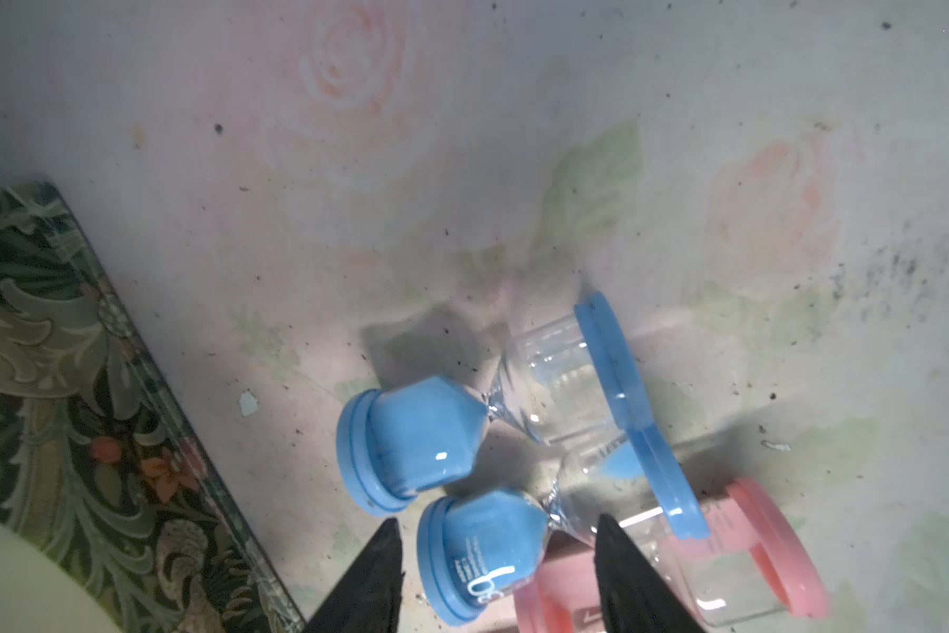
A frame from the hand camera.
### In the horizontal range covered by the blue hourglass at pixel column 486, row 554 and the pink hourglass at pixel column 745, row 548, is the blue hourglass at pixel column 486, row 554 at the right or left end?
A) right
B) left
B

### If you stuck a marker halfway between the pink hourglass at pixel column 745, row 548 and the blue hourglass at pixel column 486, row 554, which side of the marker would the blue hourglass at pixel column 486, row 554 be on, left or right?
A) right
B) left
B

